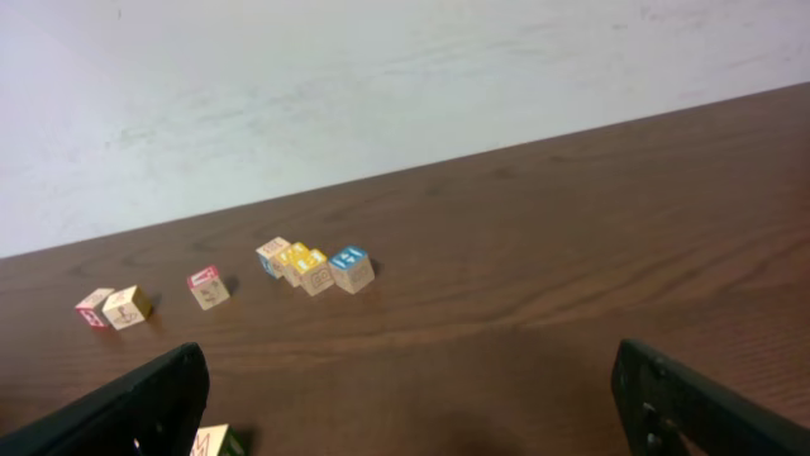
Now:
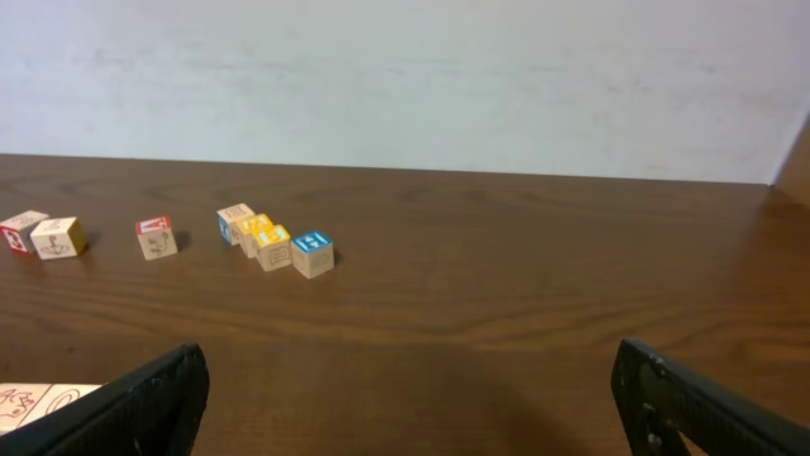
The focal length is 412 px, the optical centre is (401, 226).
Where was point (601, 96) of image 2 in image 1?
[608, 38]
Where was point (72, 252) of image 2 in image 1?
[140, 318]
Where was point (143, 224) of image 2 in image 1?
[194, 278]
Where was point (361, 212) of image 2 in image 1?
[391, 217]
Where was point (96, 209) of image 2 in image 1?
[154, 274]
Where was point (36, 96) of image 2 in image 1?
[83, 186]
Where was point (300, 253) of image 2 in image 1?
[339, 272]
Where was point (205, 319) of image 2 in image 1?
[265, 354]
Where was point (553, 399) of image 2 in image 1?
hidden
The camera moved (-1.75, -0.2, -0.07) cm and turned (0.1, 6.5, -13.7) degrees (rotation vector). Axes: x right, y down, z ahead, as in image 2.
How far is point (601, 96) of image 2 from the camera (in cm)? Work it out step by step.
Match in image 1: (608, 38)
Lens distortion: small
With the camera's turn undone = (608, 38) rotated by (-0.1, -6.5, 13.7) degrees = (588, 95)
Shift in x = 588 − 601 = -13 px
Pixels from centre = 588 − 401 = 187 px
Depth = (focal length × move right − pixels from centre × move ahead) ÷ shift = (412 × (-1.75) − 187 × (-0.07)) ÷ (-13) = (-721 − (-13.09)) ÷ (-13) = -707.91 ÷ (-13) = 54.5 cm
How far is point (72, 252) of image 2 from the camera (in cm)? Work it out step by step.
Match in image 1: (140, 318)
Lens distortion: small
With the camera's turn undone = (140, 318) rotated by (-0.1, -6.5, 13.7) degrees = (53, 251)
Shift in x = 53 − 72 = -19 px
Pixels from centre = 53 − 401 = -348 px
Depth = (focal length × move right − pixels from centre × move ahead) ÷ shift = (412 × (-1.75) − (-348) × (-0.07)) ÷ (-19) = (-721 − 24.36) ÷ (-19) = -745.36 ÷ (-19) = 39.2 cm
